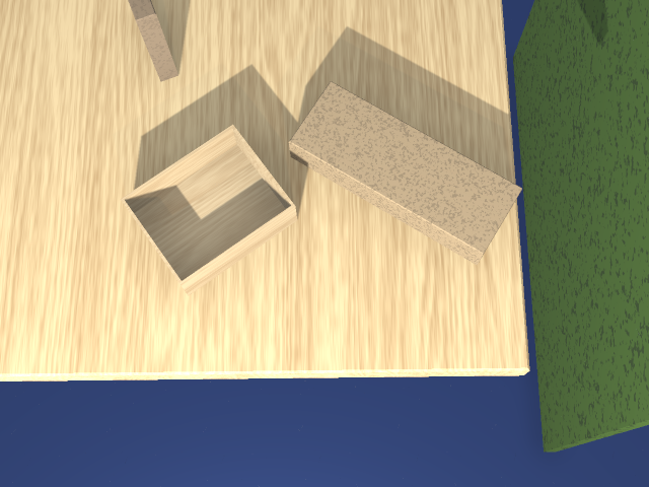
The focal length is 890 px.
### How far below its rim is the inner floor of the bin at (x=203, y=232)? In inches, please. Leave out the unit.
1.4

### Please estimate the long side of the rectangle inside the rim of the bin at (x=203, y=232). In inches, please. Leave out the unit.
4.2

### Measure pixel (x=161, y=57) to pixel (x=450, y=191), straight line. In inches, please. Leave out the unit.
10.6

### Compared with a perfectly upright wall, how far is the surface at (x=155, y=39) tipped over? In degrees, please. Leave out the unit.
0

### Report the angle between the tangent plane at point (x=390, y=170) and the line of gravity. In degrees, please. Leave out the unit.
90

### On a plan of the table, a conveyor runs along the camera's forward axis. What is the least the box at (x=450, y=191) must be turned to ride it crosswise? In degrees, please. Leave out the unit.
32

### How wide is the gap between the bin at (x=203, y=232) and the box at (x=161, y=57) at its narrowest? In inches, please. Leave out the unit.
3.3

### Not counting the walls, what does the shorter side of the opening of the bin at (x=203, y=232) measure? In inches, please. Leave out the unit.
3.3

